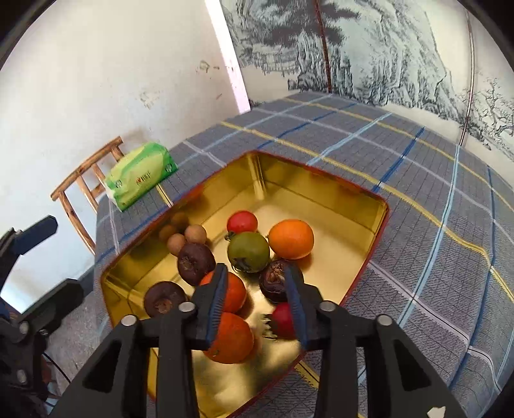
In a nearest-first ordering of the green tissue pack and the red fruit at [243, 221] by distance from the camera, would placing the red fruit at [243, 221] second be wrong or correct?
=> wrong
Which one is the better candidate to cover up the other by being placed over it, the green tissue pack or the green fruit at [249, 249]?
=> the green tissue pack
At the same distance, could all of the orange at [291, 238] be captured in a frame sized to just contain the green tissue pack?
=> yes
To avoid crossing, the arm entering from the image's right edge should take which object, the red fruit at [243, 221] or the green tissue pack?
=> the red fruit
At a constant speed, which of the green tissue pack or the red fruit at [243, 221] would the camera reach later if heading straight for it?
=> the green tissue pack
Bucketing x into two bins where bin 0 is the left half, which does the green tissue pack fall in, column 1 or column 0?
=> column 0
